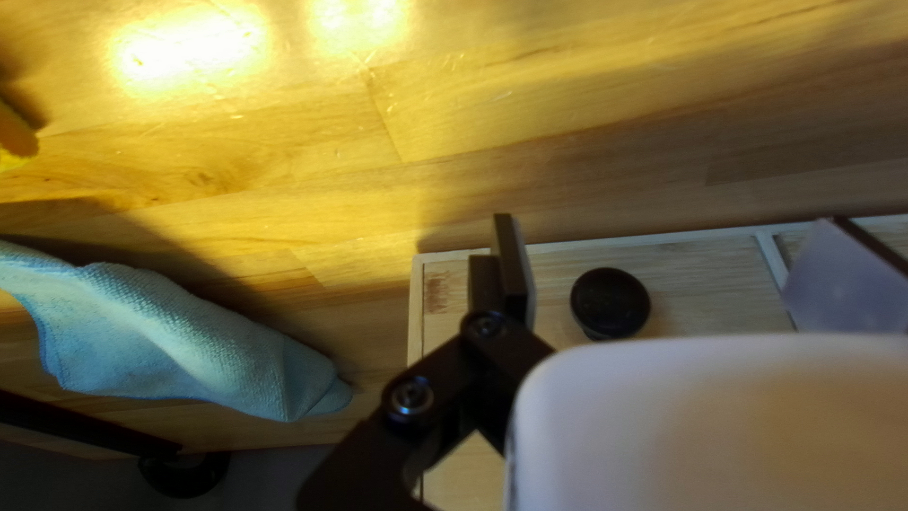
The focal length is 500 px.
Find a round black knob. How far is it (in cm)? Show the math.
Pixel: (610, 301)
Edges: (570, 305), (649, 300)
Span in pixels = √((649 − 570)² + (305 − 300)²) = 79 px
Real span ≈ 3.0 cm
Depth = focal length × real span / span in pixels = 500 × 3.0 / 79 = 19.0 cm
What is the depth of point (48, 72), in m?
0.160
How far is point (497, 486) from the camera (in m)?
0.182
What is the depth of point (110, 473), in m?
0.679
